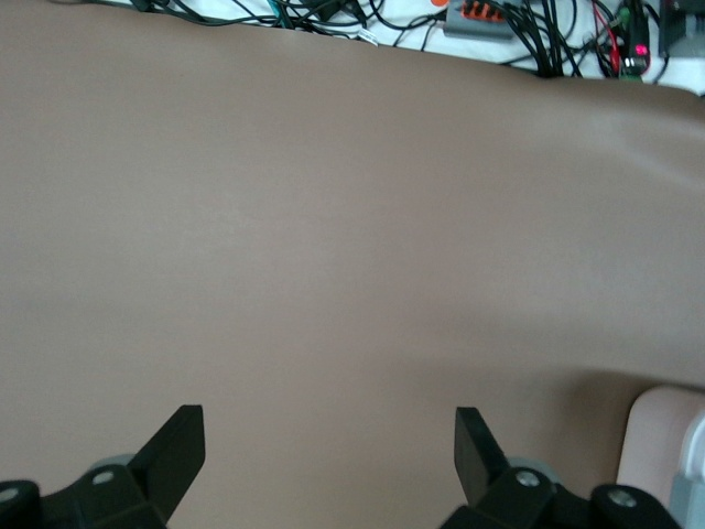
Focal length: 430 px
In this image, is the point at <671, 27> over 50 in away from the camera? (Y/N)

N

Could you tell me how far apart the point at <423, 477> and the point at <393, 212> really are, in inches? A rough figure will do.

Close to 14 in.

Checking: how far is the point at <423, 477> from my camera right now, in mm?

About 571 mm from the camera.

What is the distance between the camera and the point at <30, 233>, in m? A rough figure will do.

Somewhere near 0.59 m.

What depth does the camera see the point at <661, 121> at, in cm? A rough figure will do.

56 cm from the camera.

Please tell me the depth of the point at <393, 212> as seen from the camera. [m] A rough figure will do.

About 0.58 m.

